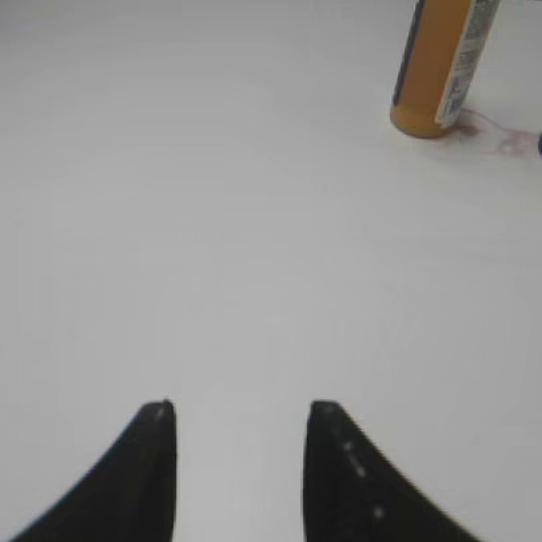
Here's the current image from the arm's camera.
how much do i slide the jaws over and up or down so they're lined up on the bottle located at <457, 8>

6 inches right; 3 inches up

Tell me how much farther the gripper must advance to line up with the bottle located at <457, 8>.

14 inches

